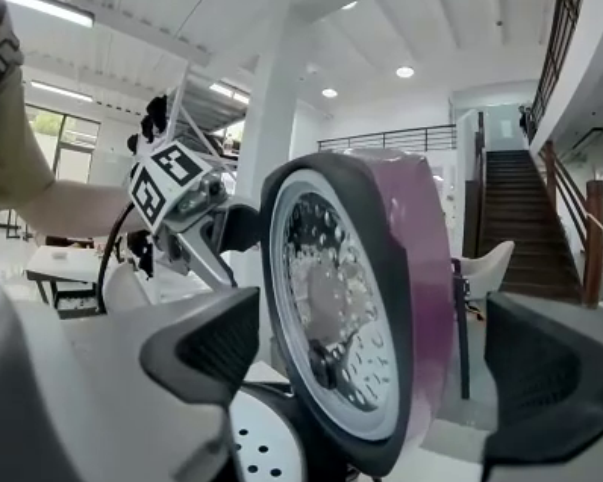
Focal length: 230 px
Operator: Given point x=318, y=8 and the staircase at x=529, y=225, return the one farther from the camera.
Robot: The staircase at x=529, y=225.
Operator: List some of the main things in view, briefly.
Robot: Gripper fingers, round purple-and-black object, black-and-white markers, stairs, chair, table, ceiling lights
Operator: What is the depth value of point x=538, y=193, in centimeters?
Robot: 241 centimeters.
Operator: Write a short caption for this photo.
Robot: Gripper near a purple-sided round object
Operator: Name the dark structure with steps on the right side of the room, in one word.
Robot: Staircase
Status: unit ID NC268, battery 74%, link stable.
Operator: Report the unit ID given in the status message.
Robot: NC268
